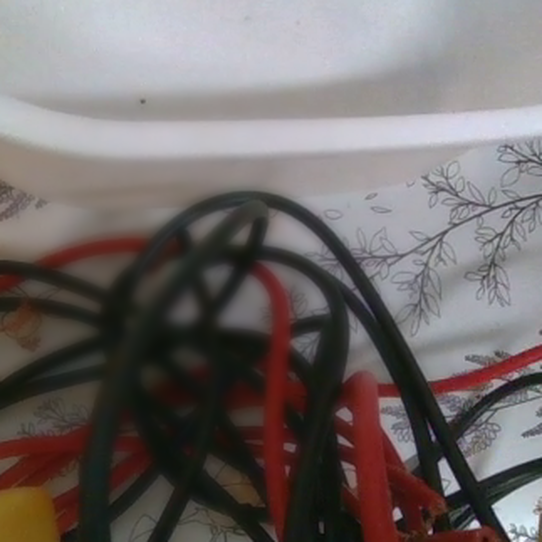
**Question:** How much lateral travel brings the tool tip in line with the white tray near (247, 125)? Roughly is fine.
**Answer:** left 8 millimetres

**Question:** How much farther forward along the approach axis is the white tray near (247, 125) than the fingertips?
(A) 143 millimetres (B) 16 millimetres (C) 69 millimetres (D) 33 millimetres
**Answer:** (D) 33 millimetres

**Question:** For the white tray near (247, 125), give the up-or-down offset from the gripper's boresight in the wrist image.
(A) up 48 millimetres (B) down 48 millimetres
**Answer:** (A) up 48 millimetres

